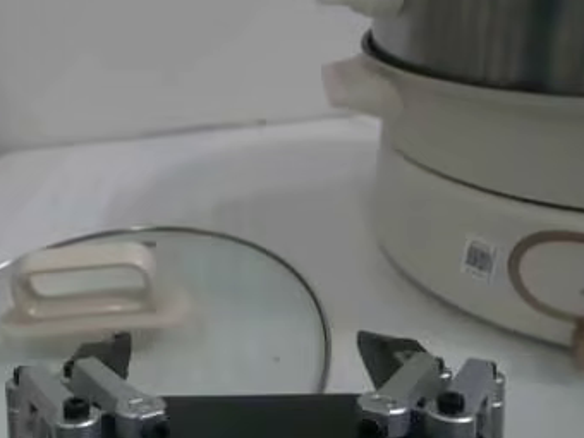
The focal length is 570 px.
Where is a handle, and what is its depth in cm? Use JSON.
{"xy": [42, 306], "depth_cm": 36.0}
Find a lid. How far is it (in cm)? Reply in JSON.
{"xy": [239, 337], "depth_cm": 35.1}
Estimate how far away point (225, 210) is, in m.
0.509
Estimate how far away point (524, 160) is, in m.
0.276
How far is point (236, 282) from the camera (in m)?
0.402
